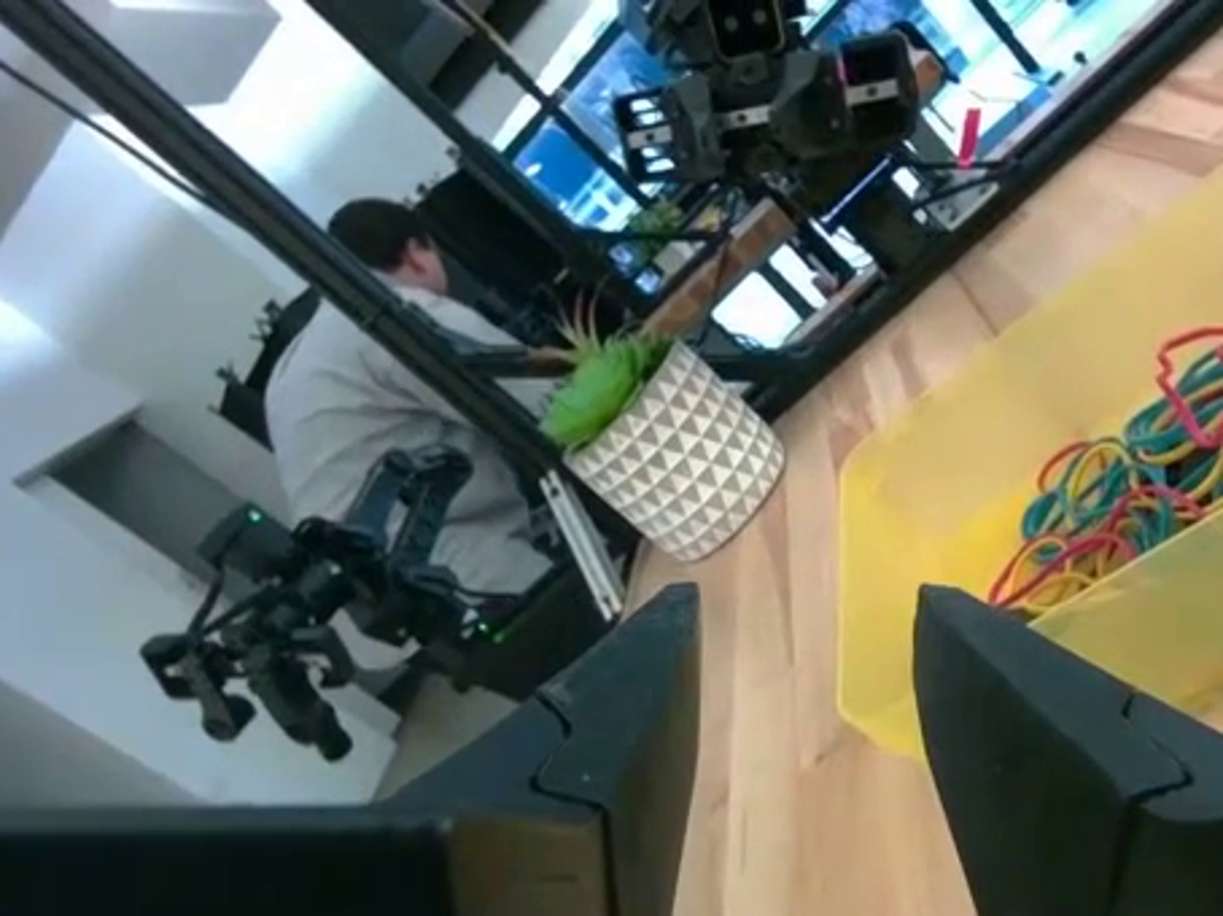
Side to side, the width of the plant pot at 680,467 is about 12.3 centimetres.
